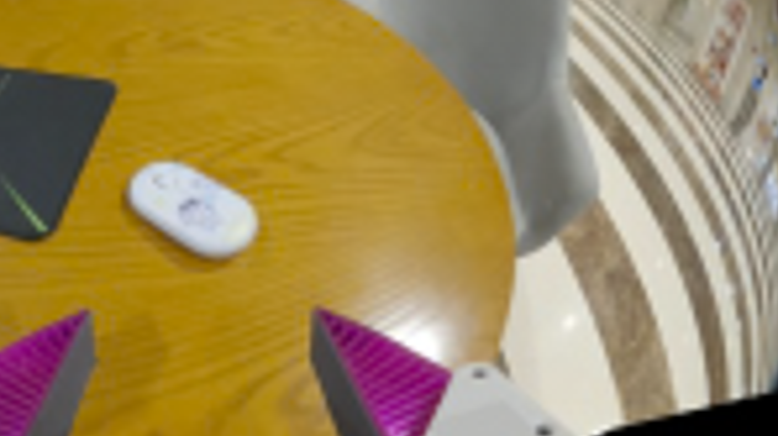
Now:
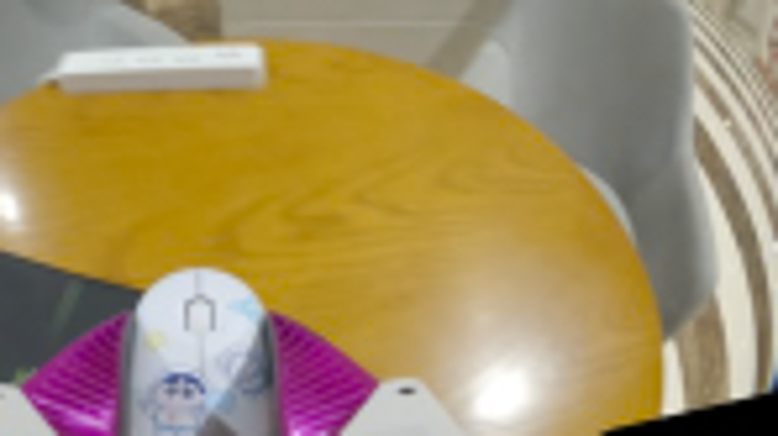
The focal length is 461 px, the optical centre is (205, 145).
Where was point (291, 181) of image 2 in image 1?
[167, 24]
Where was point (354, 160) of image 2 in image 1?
[215, 16]
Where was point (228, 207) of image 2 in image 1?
[120, 35]
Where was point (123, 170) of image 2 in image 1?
[47, 17]
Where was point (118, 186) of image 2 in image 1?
[43, 25]
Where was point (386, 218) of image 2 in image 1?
[234, 45]
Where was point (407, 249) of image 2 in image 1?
[248, 62]
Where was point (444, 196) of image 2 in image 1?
[281, 39]
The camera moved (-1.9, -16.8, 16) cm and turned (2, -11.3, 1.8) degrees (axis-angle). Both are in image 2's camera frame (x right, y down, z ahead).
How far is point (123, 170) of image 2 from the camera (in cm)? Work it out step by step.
Match in image 1: (47, 17)
Lens distortion: too large to triangulate
Depth by eye ≈ 44.2 cm
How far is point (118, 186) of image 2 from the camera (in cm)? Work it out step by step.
Match in image 1: (43, 25)
Lens distortion: too large to triangulate
Depth by eye ≈ 42.6 cm
